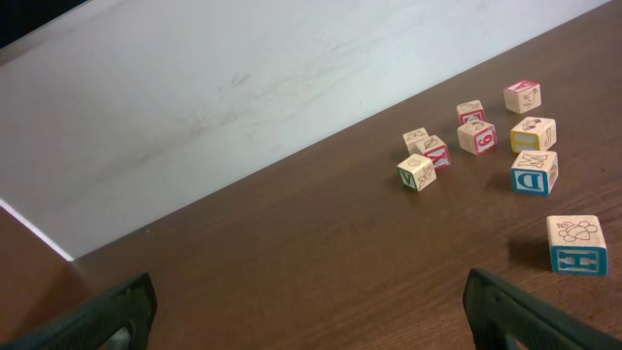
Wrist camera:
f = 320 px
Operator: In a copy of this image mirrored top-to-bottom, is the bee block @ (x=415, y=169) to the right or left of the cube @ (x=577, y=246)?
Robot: Left
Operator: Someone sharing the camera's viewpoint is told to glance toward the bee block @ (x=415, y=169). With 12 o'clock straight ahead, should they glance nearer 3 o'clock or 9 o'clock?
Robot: 3 o'clock
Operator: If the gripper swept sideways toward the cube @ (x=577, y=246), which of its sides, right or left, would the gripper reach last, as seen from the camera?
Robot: Right
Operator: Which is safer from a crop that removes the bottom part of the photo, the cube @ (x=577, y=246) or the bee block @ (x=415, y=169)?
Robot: The bee block
